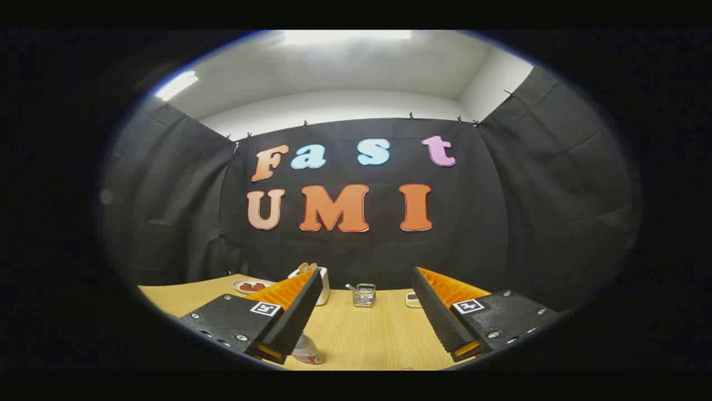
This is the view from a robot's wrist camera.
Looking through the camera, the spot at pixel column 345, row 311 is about 63.3 centimeters away.
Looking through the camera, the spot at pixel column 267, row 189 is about 106.9 centimeters away.
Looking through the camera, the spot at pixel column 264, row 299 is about 9.0 centimeters away.
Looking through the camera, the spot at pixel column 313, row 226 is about 99.9 centimeters away.
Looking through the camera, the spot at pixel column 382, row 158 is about 103.8 centimeters away.
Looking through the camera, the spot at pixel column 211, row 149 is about 91.1 centimeters away.
